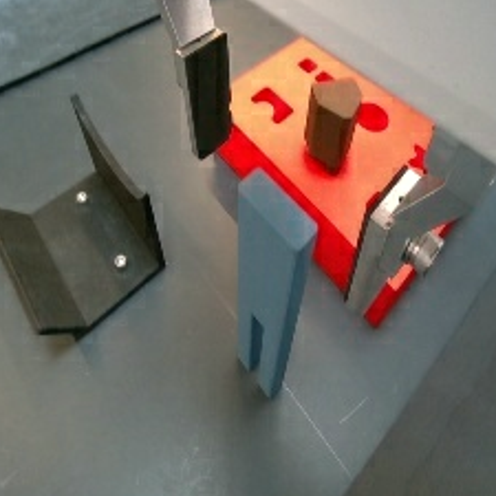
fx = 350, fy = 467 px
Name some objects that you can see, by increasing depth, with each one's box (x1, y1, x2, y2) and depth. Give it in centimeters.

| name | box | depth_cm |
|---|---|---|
| blue plastic block | [238, 170, 317, 397] | 15.8 |
| brown peg | [304, 77, 362, 174] | 27.3 |
| red shape sorter board | [218, 37, 432, 326] | 36.7 |

